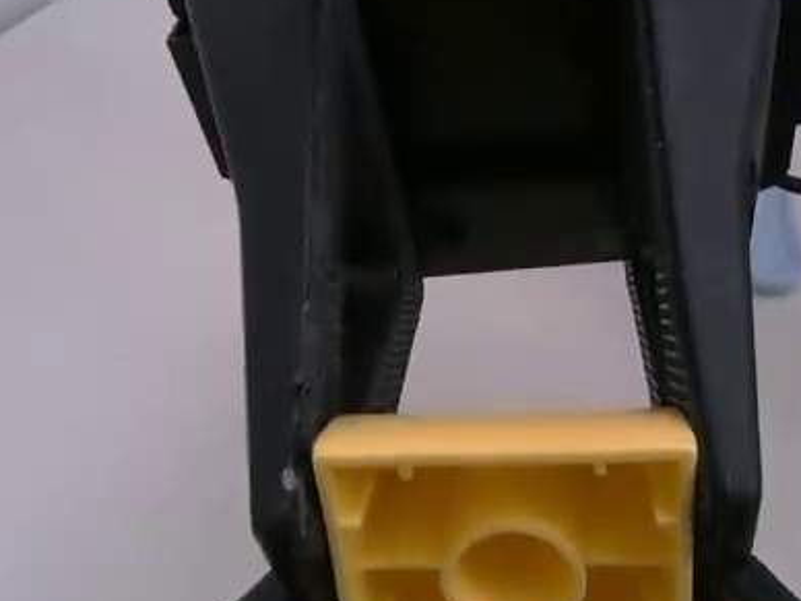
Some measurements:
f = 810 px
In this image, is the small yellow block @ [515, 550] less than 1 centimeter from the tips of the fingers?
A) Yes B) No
B
